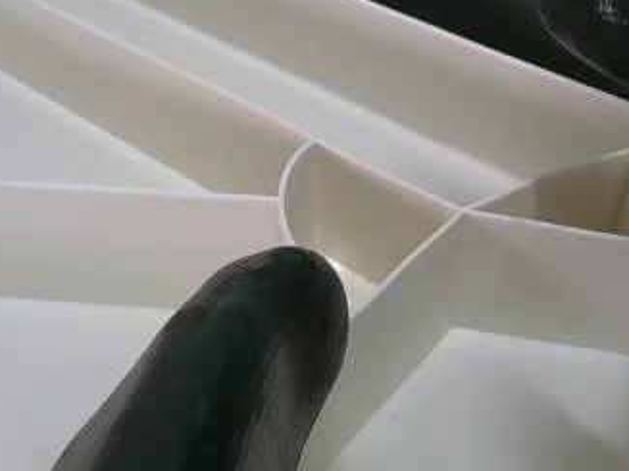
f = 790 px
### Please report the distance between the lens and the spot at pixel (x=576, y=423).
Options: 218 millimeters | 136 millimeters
136 millimeters

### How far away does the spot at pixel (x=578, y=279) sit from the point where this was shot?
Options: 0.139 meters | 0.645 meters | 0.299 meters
0.139 meters

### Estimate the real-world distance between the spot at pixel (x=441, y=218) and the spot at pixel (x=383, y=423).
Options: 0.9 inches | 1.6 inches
1.6 inches

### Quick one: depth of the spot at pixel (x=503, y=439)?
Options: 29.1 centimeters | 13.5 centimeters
13.5 centimeters

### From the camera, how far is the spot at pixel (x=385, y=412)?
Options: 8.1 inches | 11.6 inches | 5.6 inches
5.6 inches

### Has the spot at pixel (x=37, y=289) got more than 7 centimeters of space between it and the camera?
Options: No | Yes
Yes

